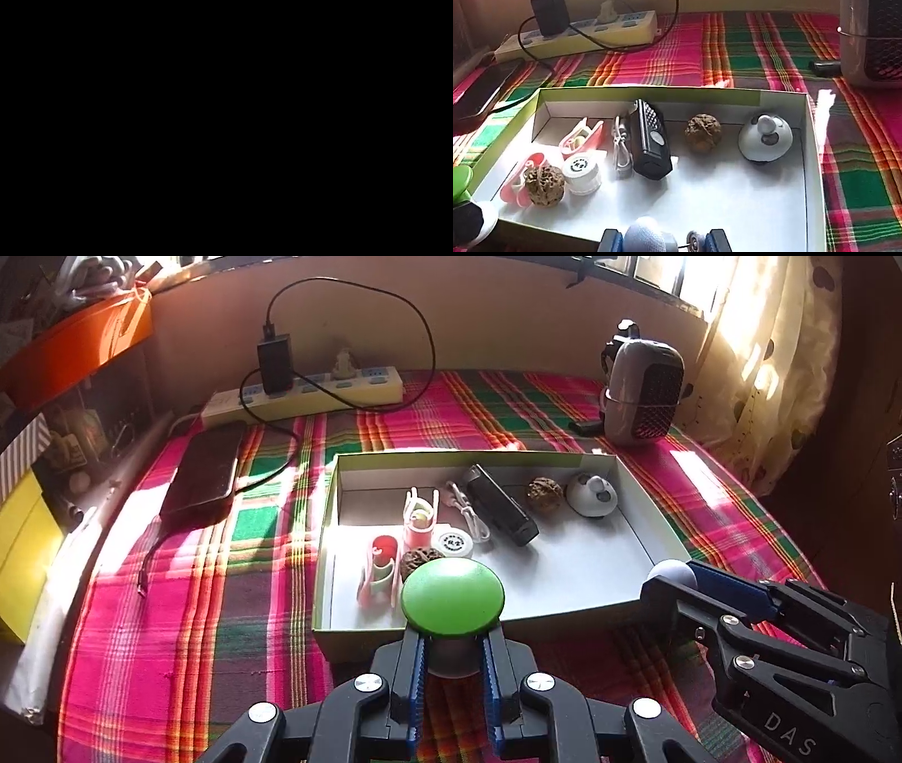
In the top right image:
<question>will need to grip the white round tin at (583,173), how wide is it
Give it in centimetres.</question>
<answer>The real-world width of the white round tin at (583,173) is close to 2.5 centimetres.</answer>
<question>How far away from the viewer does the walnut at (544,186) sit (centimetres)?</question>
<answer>The walnut at (544,186) lies at roughly 21.2 centimetres from the camera.</answer>
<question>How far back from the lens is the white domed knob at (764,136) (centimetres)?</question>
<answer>From the lens, the white domed knob at (764,136) is about 22.5 centimetres away.</answer>
